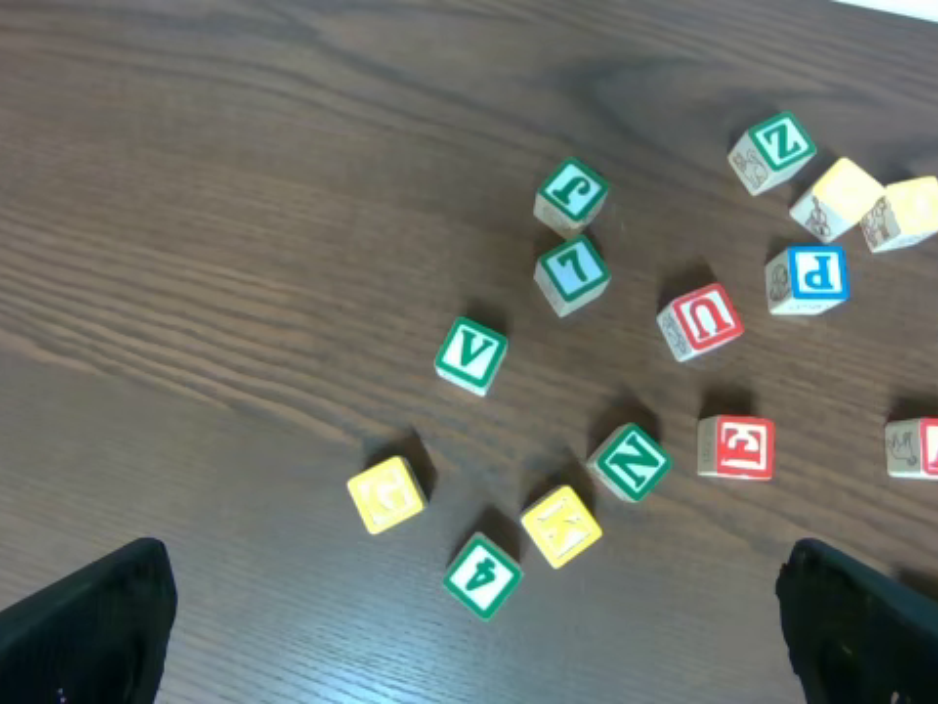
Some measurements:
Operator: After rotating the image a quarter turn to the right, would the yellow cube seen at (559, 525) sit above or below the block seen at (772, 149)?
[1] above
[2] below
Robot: [1]
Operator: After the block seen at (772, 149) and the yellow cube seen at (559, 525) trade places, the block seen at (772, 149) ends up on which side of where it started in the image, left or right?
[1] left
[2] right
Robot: [1]
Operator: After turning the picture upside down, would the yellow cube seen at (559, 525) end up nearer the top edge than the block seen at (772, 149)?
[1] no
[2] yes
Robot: [2]
